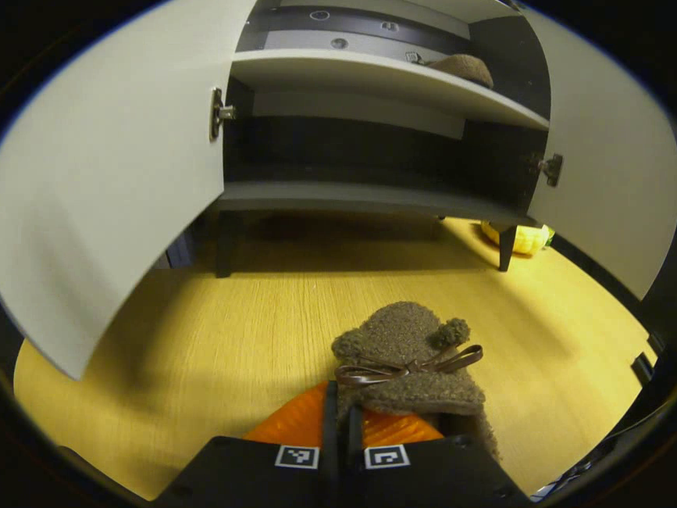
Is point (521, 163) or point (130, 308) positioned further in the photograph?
point (521, 163)

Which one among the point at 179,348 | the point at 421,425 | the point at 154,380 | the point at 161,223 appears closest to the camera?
the point at 421,425

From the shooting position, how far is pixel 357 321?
26.7 cm

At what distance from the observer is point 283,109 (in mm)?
428

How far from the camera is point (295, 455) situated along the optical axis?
0.056 meters

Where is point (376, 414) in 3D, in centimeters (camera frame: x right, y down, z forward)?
(1.8, 8.6, 9.4)

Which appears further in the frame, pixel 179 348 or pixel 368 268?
pixel 368 268

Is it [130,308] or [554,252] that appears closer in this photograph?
[130,308]

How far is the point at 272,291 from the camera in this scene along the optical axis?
301mm

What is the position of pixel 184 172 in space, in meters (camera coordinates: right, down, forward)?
(-0.112, -0.070, 0.149)

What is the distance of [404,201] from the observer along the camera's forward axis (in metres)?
0.282

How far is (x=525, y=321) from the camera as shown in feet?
0.918

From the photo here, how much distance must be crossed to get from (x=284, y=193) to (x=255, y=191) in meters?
0.037

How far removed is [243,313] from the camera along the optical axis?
0.855 feet

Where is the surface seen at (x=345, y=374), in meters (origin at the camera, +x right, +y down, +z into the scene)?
(0.003, 0.070, 0.114)

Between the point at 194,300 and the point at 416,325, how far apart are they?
0.256m

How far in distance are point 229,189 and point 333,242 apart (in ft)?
0.684

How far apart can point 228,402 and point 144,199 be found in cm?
18.3

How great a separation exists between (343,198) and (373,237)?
0.207 m

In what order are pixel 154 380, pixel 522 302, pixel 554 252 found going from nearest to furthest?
1. pixel 154 380
2. pixel 522 302
3. pixel 554 252

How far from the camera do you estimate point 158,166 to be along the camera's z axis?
0.368ft

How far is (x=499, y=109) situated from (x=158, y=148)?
418mm

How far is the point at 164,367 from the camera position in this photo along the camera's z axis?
6.84 inches
